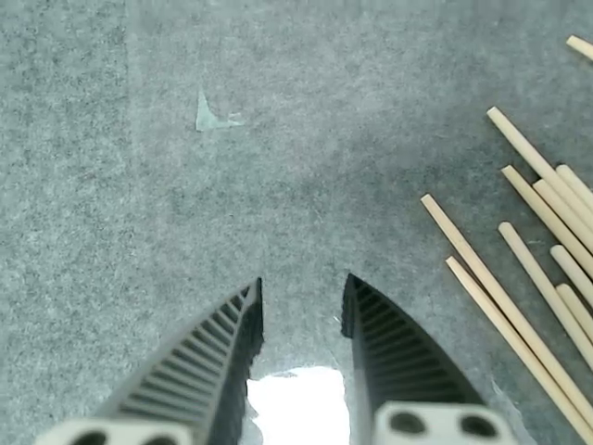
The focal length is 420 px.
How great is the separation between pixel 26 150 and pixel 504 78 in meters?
0.263

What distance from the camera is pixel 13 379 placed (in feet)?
0.804

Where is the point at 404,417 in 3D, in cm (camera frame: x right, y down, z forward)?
(1.9, 3.4, 7.4)

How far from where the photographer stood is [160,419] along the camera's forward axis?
77 mm

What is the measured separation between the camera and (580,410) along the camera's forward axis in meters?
0.174

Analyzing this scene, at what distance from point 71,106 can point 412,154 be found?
193 millimetres

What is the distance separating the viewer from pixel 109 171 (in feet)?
0.774

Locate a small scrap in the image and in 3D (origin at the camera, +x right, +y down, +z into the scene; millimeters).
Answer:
(203, 120), at (-49, -55, 225)

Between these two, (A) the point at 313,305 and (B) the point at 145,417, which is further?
(A) the point at 313,305

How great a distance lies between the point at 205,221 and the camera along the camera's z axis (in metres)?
0.223

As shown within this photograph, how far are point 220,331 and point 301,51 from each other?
0.161 m

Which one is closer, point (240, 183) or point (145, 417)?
point (145, 417)

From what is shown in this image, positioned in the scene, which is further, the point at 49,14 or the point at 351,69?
the point at 49,14

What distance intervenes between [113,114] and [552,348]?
9.92 inches

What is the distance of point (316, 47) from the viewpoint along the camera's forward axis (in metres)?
0.213

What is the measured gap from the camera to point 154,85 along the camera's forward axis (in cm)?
23.2

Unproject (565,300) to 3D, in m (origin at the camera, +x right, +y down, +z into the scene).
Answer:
(0.118, 0.034, 0.183)

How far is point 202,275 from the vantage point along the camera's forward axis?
223mm
